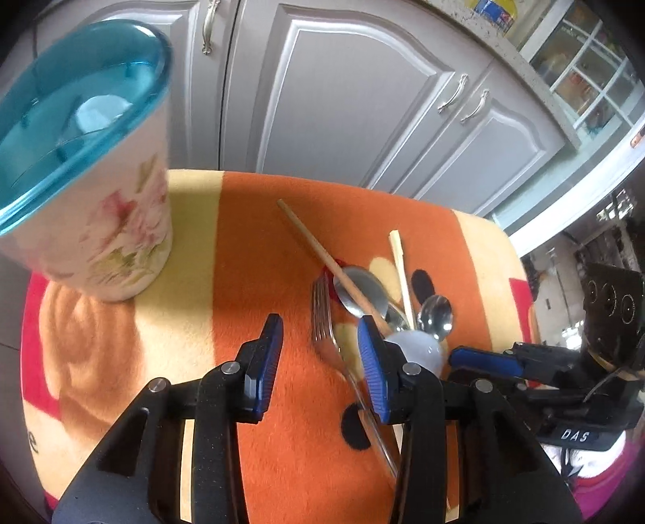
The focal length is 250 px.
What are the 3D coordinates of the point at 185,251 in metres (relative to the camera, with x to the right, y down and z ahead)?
(-0.093, -0.008, 0.155)

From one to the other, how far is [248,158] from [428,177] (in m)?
0.459

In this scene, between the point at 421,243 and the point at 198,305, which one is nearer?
the point at 198,305

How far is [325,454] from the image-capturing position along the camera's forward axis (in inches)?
4.88

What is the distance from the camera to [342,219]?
8.20 inches

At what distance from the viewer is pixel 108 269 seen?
86 mm

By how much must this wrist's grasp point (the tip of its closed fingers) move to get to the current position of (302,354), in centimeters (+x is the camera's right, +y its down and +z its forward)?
(-1.1, 2.4, 2.1)

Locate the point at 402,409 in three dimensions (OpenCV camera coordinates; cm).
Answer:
(2.6, 4.5, 6.5)

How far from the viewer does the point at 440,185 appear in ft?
2.027

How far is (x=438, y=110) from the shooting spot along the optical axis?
1.289 feet

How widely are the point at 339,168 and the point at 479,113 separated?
0.361 meters

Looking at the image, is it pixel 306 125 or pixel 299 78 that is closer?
pixel 299 78

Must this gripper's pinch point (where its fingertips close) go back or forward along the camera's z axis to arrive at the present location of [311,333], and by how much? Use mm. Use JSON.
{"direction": "forward", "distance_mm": 29}

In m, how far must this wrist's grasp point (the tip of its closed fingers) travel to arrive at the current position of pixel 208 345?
0.069

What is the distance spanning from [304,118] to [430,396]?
0.479 meters

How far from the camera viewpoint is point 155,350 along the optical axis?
122mm

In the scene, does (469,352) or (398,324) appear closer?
(469,352)

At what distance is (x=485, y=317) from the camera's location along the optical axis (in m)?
0.219

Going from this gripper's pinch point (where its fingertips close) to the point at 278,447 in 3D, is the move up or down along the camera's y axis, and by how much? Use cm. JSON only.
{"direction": "down", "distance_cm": 7.7}

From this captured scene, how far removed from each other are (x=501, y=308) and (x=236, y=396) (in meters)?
0.295

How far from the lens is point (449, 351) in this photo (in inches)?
7.31

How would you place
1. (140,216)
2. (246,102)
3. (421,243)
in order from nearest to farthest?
(140,216)
(421,243)
(246,102)

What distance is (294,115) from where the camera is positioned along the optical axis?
1.334ft

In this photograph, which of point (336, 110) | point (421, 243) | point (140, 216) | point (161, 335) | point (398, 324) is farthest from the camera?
point (336, 110)

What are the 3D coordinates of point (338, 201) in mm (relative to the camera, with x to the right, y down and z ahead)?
(17, -55, 216)

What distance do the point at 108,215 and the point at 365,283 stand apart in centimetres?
16.6

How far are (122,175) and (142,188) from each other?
0.018 meters
